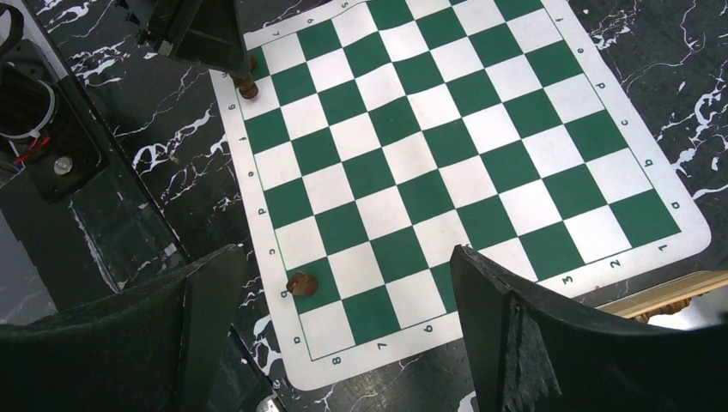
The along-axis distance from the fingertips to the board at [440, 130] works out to 173 mm.
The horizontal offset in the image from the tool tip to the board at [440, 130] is 75 mm right.
